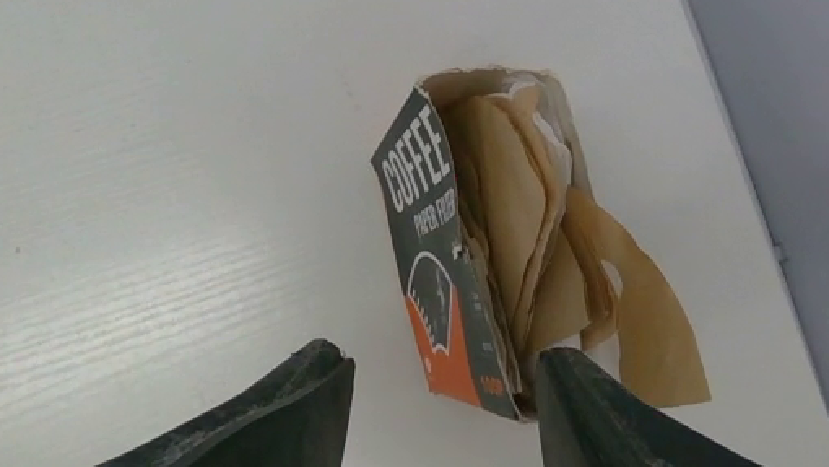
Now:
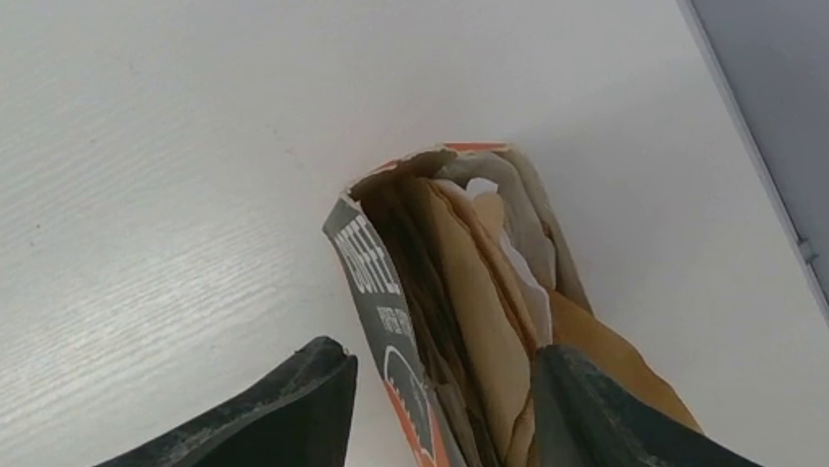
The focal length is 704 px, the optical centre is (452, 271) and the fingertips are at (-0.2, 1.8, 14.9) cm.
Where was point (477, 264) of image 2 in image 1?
[516, 141]
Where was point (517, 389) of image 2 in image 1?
[531, 235]
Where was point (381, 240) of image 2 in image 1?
[440, 125]
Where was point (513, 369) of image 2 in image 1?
[531, 218]
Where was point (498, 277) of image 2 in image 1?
[531, 149]
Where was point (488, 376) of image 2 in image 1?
[507, 240]
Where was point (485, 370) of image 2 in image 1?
[505, 237]
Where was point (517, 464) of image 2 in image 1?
[523, 320]
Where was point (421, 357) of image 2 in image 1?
[461, 225]
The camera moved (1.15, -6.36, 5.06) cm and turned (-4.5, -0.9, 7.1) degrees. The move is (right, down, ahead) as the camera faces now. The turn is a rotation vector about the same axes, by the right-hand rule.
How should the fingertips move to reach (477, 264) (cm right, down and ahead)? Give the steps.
In image 1: (516, 141)
Lens distortion: small
Corrected for the turn = (516, 141) rotated by (4.5, 0.9, -7.1) degrees = (508, 75)
Shift in y = 75 - 264 = -189 px
Pixels from centre = 75 - 271 = -196 px
Depth = (focal length × move down - pixels from centre × move ahead) / shift = (704 × (-6.36) - (-196) × 5.06) / (-189) = (-4477.44 - (-991.76)) / (-189) = -3485.68 / (-189) = 18.4 cm
Right of the camera = (x - centre x) × depth / focal length = (477 - 452) × 18.4 / 704 = 0.7 cm
Down from the camera = (y - centre y) × depth / focal length = (264 - 271) × 18.4 / 704 = -0.2 cm
From the fingertips = (right, down, depth) - fingertips = (0.7, -0.2, 18.4) - (-0.2, 1.8, 14.9) = (0.9, -2.0, 3.5) cm
Would closing now pinch that exact spot? no
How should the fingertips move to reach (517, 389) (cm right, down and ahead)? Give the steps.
In image 1: (531, 235)
Lens distortion: small
Corrected for the turn = (531, 235) rotated by (4.5, 0.9, -7.1) degrees = (534, 169)
Shift in y = 169 - 389 = -220 px
Pixels from centre = 169 - 271 = -102 px
Depth = (focal length × move down - pixels from centre × move ahead) / shift = (704 × (-6.36) - (-102) × 5.06) / (-220) = (-4477.44 - (-516.12)) / (-220) = -3961.32 / (-220) = 18.0 cm
Right of the camera = (x - centre x) × depth / focal length = (517 - 452) × 18.0 / 704 = 1.7 cm
Down from the camera = (y - centre y) × depth / focal length = (389 - 271) × 18.0 / 704 = 3.0 cm
From the fingertips = (right, down, depth) - fingertips = (1.7, 3.0, 18.0) - (-0.2, 1.8, 14.9) = (1.9, 1.2, 3.1) cm
Would closing now pinch that exact spot? no
